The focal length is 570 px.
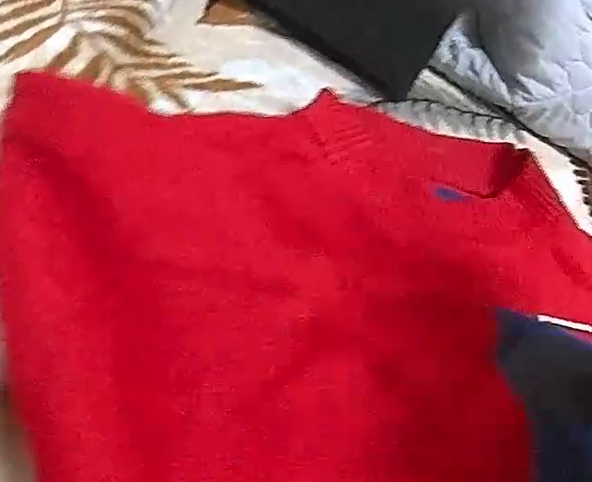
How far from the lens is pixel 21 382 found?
11.4 centimetres

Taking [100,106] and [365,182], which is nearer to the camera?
[100,106]

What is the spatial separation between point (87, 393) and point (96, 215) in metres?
0.050

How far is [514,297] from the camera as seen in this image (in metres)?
0.254

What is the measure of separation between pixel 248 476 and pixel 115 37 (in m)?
0.220

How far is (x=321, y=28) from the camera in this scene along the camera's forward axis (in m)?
0.348

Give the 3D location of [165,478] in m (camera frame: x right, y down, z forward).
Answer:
(-0.028, 0.053, 0.117)

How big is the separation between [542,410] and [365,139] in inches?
5.64

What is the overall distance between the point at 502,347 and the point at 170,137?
14.1cm

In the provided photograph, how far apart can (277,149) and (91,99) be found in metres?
0.089

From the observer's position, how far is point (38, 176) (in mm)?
144

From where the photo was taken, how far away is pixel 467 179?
301mm

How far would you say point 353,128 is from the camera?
0.266 meters

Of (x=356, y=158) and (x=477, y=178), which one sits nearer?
(x=356, y=158)

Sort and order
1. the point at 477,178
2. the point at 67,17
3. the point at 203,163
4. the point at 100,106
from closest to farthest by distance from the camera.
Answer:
the point at 100,106 < the point at 203,163 < the point at 67,17 < the point at 477,178

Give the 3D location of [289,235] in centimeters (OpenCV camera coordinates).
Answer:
(-0.2, -0.2, 19.3)

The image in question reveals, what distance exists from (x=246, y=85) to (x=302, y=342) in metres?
0.175

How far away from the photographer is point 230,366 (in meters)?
0.143

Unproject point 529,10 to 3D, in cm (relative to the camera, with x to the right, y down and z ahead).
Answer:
(19.1, -18.2, 38.9)

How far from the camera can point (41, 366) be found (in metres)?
0.116

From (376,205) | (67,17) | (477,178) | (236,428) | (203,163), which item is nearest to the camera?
(236,428)

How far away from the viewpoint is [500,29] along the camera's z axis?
1.361ft

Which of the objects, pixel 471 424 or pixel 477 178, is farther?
pixel 477 178
